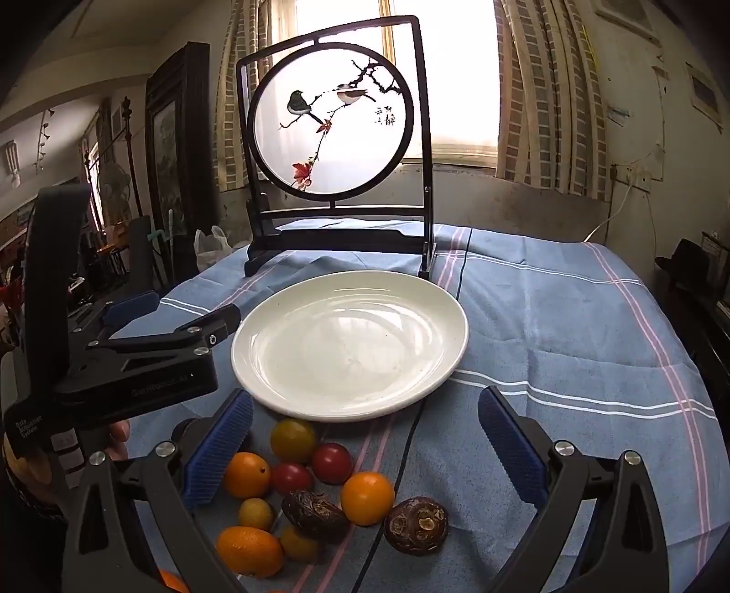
depth check: point (408, 525) beyond point (450, 351)?
a) No
b) Yes
a

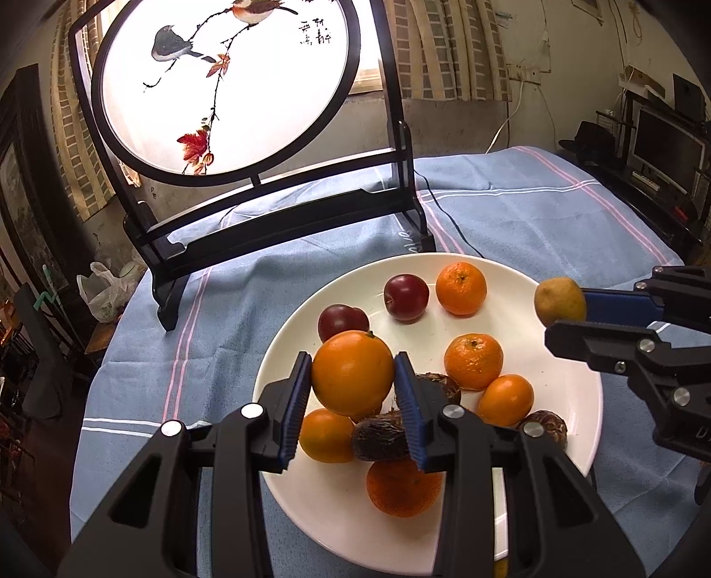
depth check: point (584, 252) beyond point (424, 175)?
a) Yes
b) No
b

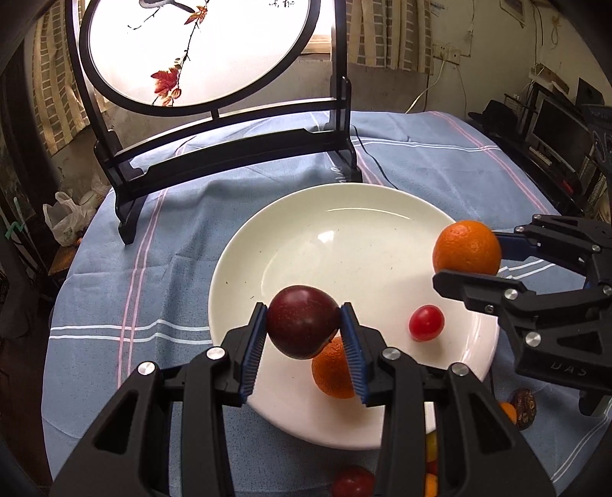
depth check: point (358, 255) beyond point (266, 427)?
a) Yes
b) No
a

